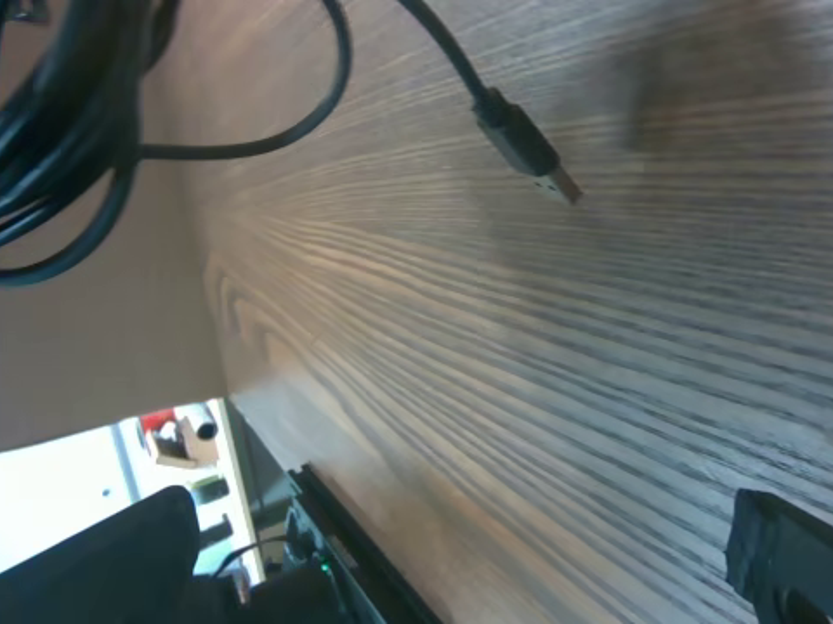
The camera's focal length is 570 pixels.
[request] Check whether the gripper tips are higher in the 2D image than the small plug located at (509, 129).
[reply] No
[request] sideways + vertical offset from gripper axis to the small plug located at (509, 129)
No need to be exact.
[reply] Right by 1 centimeter, up by 5 centimeters
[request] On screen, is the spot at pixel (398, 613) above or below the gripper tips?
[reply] Below
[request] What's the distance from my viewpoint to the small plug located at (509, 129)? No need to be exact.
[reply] 14 centimeters
